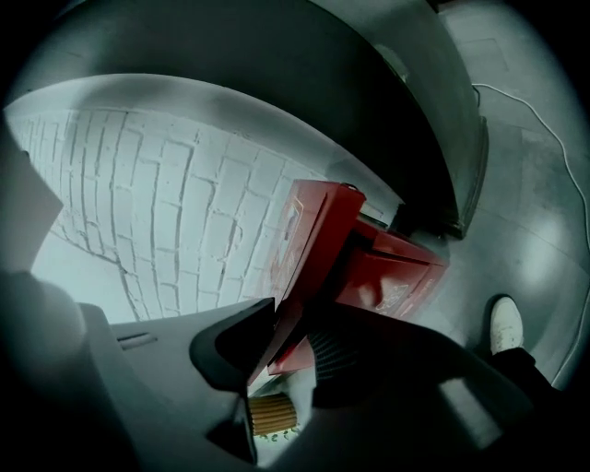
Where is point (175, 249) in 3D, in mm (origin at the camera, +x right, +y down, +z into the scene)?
(-294, 38, 280)

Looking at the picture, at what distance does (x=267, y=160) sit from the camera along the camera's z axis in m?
0.272

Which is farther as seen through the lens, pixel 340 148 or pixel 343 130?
pixel 340 148

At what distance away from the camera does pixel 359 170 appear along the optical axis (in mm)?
323

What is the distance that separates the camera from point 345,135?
0.239 m

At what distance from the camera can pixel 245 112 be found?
0.657 ft

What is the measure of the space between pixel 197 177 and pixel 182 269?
244 mm

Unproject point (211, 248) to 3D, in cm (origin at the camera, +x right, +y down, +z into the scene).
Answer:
(-20.6, 3.6, 31.3)

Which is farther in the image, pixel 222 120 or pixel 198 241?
pixel 198 241

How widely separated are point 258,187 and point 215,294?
0.342 metres

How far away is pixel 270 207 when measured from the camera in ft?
1.053

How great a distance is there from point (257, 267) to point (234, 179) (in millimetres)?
240

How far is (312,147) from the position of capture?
0.269 meters

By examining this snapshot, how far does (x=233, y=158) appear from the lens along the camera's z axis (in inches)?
9.77

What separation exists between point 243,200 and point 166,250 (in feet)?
0.775

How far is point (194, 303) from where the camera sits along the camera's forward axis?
36.3 centimetres

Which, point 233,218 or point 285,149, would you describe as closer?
point 285,149

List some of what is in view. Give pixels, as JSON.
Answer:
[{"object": "white shoe", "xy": [506, 325]}, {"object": "white brick wall", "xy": [165, 211]}, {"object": "lid", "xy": [311, 234]}, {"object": "red fire extinguisher box", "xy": [393, 276]}]
